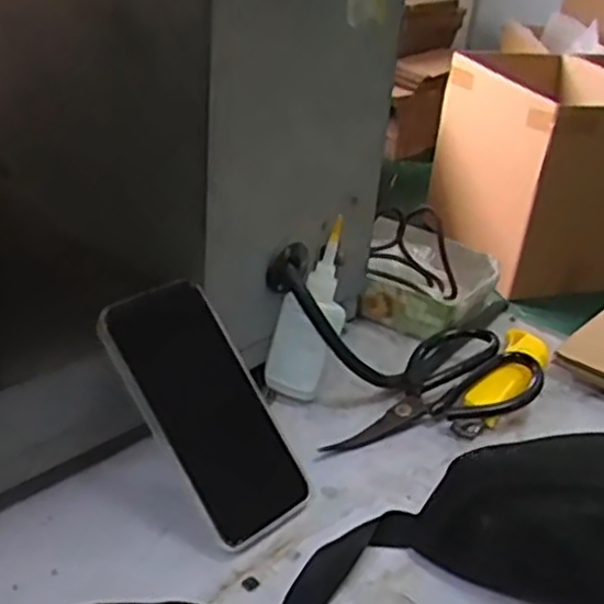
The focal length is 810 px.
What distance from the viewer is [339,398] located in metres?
0.627

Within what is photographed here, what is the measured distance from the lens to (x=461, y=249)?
0.779 meters

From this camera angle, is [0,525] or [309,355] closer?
[0,525]

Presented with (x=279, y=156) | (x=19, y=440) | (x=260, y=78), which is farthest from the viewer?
(x=279, y=156)

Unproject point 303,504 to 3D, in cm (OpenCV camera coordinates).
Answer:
(0.1, 13.0, 51.6)

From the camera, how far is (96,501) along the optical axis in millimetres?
511

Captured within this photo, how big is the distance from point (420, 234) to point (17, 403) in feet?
1.595

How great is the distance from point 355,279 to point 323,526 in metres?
0.253

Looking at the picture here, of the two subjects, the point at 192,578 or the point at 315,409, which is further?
the point at 315,409

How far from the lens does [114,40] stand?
1.746 feet

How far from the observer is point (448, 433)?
0.602 m

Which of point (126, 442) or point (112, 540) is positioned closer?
point (112, 540)

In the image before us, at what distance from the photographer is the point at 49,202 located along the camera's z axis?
0.667m

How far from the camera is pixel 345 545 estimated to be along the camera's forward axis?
0.479 metres

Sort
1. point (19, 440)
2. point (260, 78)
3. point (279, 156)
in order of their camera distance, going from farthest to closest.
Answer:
point (279, 156), point (260, 78), point (19, 440)

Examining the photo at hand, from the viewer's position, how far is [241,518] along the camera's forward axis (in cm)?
48.1

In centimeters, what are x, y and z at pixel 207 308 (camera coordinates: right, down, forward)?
(-6.2, 0.4, 53.3)

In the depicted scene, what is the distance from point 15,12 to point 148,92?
0.163 m

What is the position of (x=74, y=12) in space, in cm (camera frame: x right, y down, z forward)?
(-15.5, -19.6, 55.7)

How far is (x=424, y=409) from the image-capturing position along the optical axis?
0.607m

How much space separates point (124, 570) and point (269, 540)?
87 millimetres

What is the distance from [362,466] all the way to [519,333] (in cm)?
23.1

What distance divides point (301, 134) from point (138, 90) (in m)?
0.112
